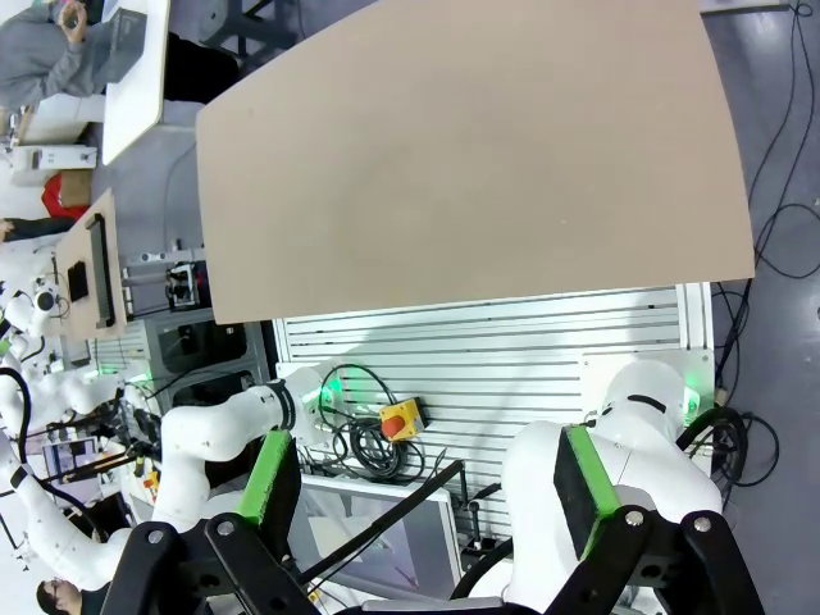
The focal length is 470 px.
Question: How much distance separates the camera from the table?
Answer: ~70.2 cm

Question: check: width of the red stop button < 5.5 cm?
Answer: no

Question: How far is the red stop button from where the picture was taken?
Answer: ~96.2 cm

